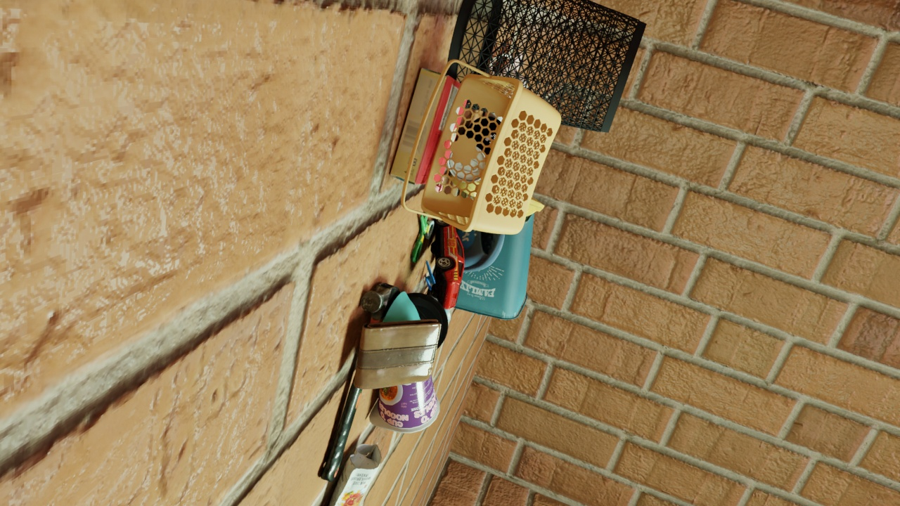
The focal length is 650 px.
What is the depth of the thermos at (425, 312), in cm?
114.4
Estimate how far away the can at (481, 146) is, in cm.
113.9
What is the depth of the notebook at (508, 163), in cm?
133.9
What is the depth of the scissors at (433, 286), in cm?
124.2
